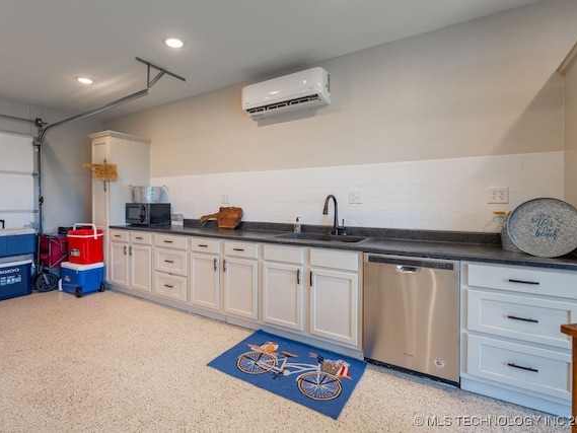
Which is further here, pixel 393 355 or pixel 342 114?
pixel 342 114

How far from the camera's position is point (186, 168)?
13.1 ft

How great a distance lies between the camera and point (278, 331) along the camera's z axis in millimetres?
2653

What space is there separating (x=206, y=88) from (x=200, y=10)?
150 cm

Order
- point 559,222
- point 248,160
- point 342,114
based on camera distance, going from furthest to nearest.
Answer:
point 248,160, point 342,114, point 559,222

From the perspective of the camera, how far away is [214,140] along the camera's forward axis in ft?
12.2

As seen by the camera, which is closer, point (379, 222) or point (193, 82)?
point (379, 222)

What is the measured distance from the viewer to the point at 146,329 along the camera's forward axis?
107 inches

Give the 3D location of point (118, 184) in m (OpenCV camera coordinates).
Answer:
(-2.31, -0.44, 3.94)

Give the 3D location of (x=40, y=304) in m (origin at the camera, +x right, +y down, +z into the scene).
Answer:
(-2.85, 1.01, 3.29)

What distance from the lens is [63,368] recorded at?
203 cm

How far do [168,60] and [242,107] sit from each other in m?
0.85

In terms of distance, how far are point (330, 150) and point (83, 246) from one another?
129 inches

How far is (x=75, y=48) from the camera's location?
2.67 m

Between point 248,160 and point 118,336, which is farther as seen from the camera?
point 248,160

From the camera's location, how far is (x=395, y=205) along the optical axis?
2.66 m

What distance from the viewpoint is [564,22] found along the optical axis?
2.14 metres

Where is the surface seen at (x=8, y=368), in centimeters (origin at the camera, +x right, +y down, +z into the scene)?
(-197, 107, 201)

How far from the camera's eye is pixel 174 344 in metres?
2.44

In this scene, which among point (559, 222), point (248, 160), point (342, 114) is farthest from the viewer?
point (248, 160)

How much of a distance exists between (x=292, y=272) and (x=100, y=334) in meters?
1.80

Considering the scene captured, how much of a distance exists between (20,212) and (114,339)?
9.50ft

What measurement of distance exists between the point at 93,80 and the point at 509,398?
15.6ft
